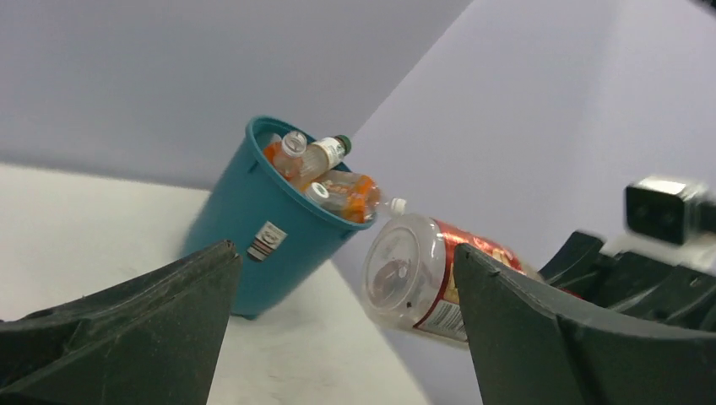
Input: Based on this photo, what's the distance between the surface at column 713, row 206 and the surface at column 431, row 352?
Output: 28.0 in
Input: The surface at column 197, row 175: more than 13 in from the lens or not? Return a boolean.
Output: true
Input: Distance of the surface at column 713, row 206 from the lens?
Output: 9.2 in
Input: depth check: the surface at column 431, row 352 vs the surface at column 465, row 261, which is farther
Output: the surface at column 431, row 352
Input: For this image, determine the depth of the surface at column 195, row 68.
Output: 23.7 in
Input: Give an estimate of the distance between the surface at column 197, row 175 and the surface at column 227, row 19.
Output: 13.4 in
Input: Give me the range from the camera to the surface at column 227, row 19.
Output: 22.4 in
